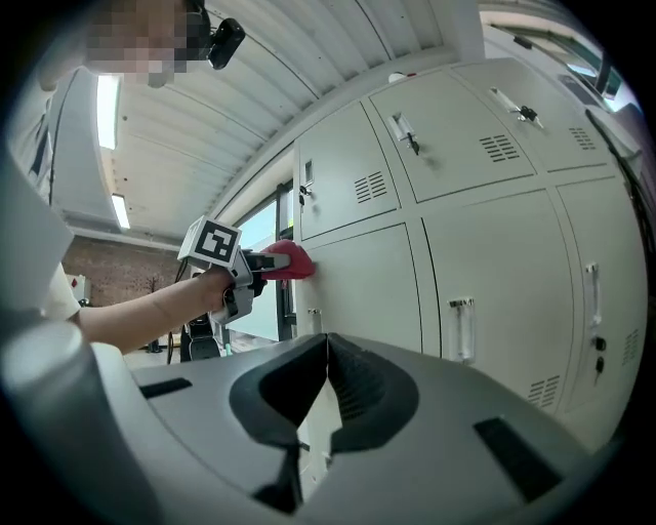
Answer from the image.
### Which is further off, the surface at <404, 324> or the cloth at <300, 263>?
the cloth at <300, 263>

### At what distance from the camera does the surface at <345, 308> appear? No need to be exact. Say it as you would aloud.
thirty-one centimetres

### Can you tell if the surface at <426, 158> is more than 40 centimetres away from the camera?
no

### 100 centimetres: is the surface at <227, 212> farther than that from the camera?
yes

